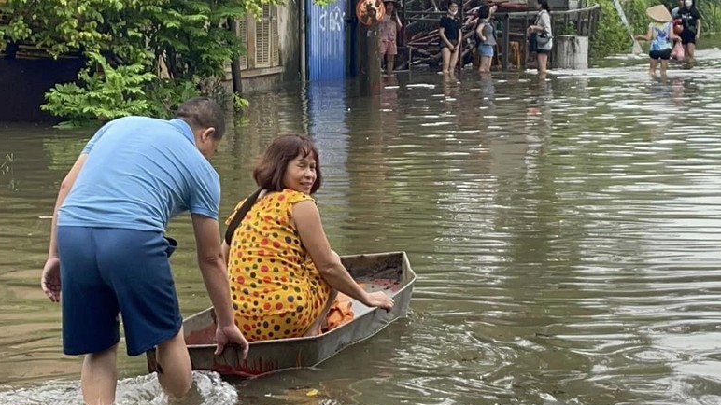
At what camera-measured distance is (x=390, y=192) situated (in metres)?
12.8

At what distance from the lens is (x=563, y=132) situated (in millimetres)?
18541

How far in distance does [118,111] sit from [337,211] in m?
7.52

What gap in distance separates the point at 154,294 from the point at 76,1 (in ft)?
42.1

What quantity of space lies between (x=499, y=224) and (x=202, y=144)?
5.12 meters

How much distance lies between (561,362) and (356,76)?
1020 inches

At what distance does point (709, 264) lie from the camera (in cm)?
933

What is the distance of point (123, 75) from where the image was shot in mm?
18701

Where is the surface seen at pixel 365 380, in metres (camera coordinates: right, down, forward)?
(0.02, 0.84, 6.87)

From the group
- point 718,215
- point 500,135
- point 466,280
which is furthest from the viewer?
point 500,135

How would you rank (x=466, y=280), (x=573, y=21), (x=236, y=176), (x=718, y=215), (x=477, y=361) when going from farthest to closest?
(x=573, y=21) > (x=236, y=176) > (x=718, y=215) > (x=466, y=280) > (x=477, y=361)

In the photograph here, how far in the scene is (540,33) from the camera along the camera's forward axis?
32.8 meters

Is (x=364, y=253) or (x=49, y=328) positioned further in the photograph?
(x=364, y=253)

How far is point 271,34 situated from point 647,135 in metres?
12.0

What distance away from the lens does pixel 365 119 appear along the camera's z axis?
2075 cm

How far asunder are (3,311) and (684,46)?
1185 inches

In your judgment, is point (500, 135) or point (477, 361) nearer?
point (477, 361)

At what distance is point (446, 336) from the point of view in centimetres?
763

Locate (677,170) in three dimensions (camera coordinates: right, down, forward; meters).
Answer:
(3.11, -0.32, 14.29)

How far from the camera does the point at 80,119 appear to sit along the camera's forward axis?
19027mm

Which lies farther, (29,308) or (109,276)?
(29,308)

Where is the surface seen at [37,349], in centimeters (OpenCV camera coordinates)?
(-162, 74, 729)

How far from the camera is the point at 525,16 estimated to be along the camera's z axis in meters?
37.0
